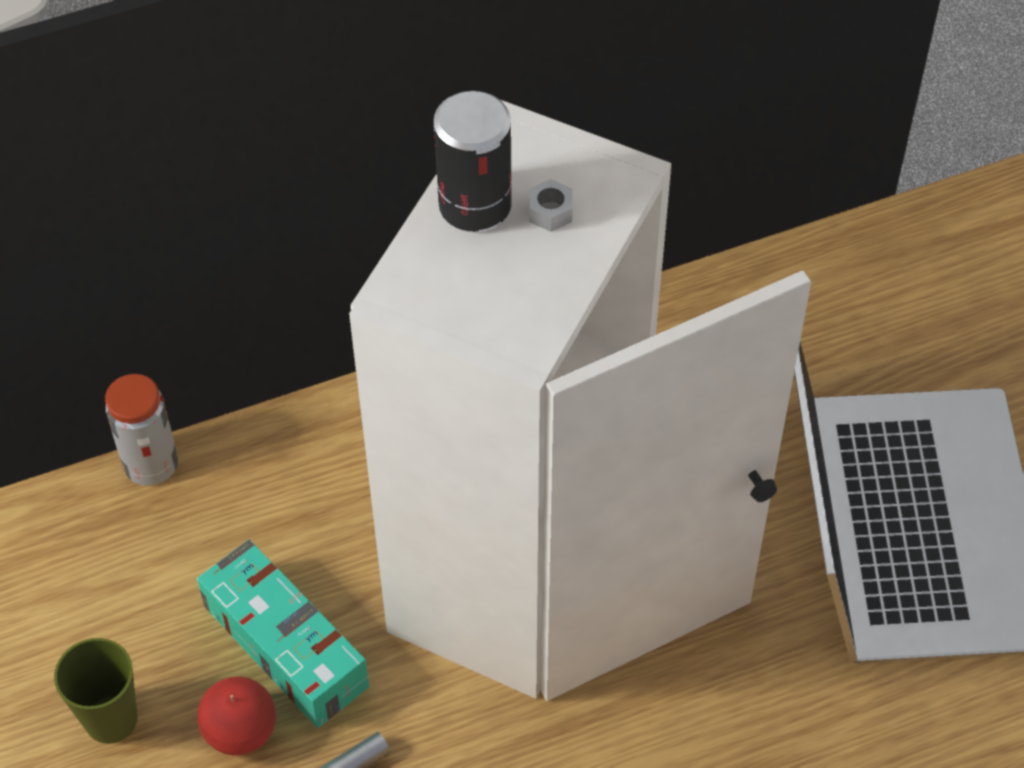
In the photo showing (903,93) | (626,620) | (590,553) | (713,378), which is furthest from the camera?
(903,93)

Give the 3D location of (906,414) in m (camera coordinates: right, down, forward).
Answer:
(0.464, 0.036, 2.504)

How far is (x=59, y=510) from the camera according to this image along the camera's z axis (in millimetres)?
2451

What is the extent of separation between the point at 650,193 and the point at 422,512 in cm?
40.2

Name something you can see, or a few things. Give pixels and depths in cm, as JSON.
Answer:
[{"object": "jar", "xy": [141, 429], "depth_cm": 236.5}, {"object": "can", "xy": [473, 161], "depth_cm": 181.7}]

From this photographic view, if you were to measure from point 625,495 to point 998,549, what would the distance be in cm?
59.0

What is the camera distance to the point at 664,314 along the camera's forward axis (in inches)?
102.38

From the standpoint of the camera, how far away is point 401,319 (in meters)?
1.852

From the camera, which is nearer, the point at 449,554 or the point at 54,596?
the point at 449,554

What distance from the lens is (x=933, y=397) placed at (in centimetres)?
251.7

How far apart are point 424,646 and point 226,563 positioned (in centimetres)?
23.6

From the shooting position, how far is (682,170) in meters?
2.944

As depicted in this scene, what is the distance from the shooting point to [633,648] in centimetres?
231.6

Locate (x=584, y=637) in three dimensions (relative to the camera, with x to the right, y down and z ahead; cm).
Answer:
(7.6, 26.5, 223.0)

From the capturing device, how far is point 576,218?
1.913 metres

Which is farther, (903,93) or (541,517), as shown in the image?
(903,93)

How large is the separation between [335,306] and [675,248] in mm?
527

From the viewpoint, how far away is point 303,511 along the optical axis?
2449 millimetres
